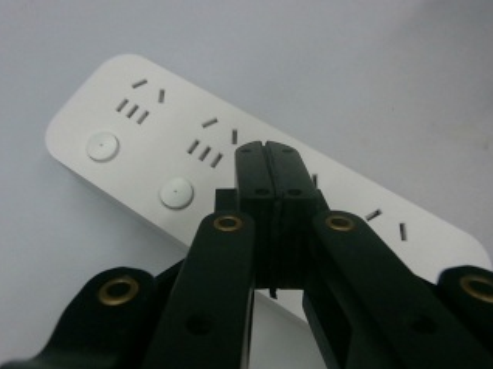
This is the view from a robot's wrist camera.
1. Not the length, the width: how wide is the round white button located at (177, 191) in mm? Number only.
13
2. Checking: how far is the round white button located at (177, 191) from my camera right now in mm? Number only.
146
